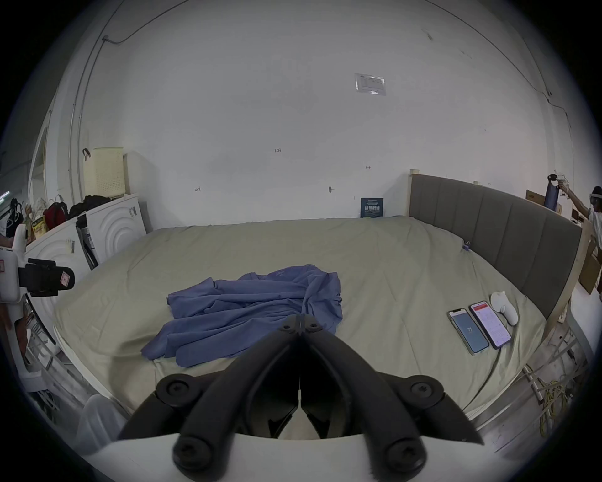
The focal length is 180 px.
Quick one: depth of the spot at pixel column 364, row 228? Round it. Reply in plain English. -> The spot at pixel column 364, row 228 sits 91 cm from the camera.
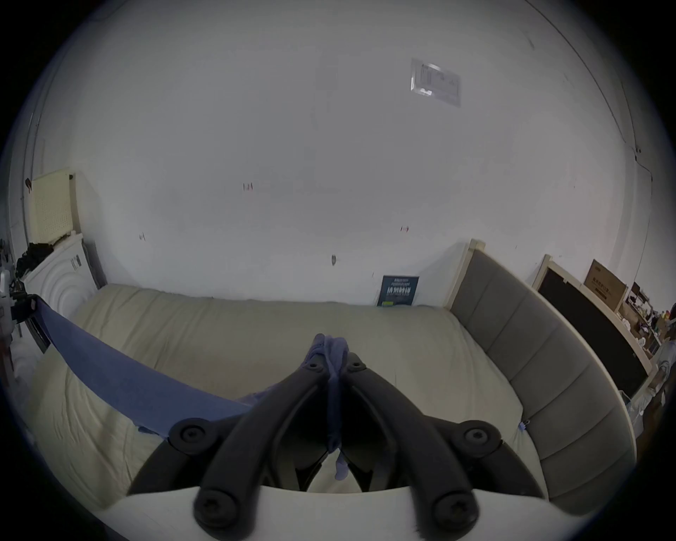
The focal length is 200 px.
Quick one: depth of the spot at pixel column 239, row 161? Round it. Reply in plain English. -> The spot at pixel column 239, row 161 sits 60 cm from the camera.
